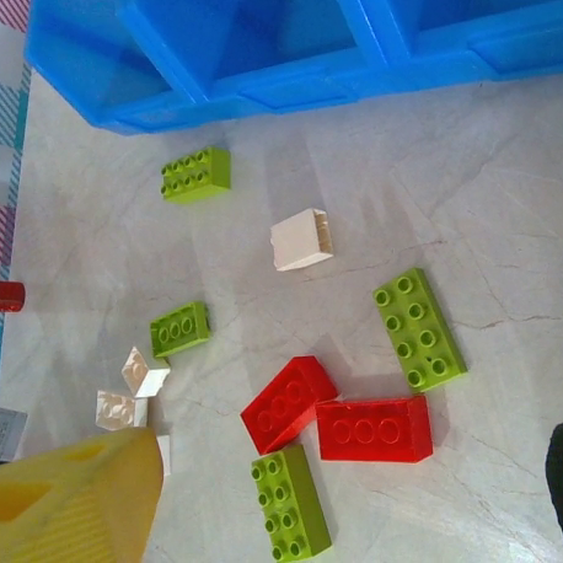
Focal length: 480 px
[INFO] TCP lateral offset to the red lego at (280, 412): Left 4 cm.
[INFO] the long green brick at (428, 353) fingertip range: 17 cm.
[INFO] measured depth of the lime brick at (196, 176): 38 cm.
